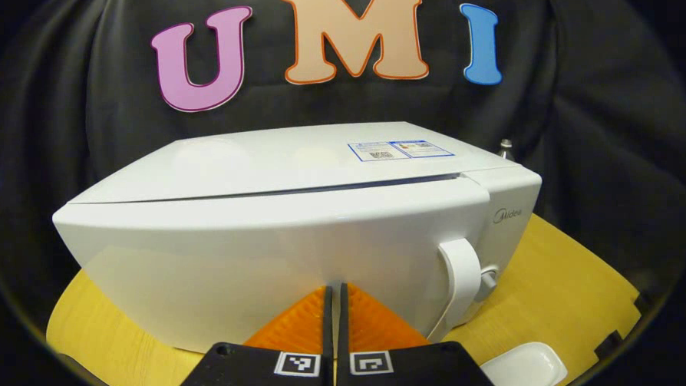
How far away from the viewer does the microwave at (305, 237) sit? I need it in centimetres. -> 12.3 centimetres, roughly.
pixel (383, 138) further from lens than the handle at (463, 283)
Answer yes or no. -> Yes
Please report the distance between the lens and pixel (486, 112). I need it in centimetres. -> Pixel (486, 112) sits about 60.7 centimetres away.
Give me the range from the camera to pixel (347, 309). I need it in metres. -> Roughly 0.115 metres from the viewpoint.
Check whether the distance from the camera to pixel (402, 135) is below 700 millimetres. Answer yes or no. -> Yes
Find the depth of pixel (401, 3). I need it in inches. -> Looks like 17.2 inches.
